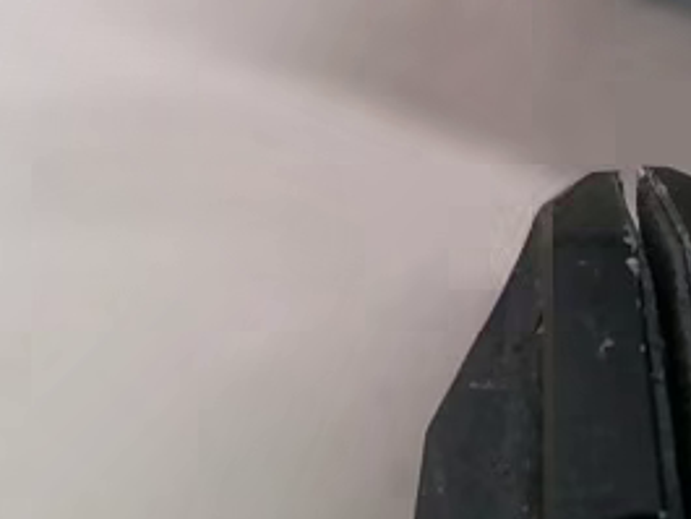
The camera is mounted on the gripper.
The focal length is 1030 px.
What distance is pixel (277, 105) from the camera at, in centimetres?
12 centimetres
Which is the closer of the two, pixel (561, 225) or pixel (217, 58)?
Pixel (561, 225)
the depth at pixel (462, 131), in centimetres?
12 centimetres
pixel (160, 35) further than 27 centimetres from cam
No
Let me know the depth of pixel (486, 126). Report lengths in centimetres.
12 centimetres
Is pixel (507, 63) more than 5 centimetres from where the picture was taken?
Yes
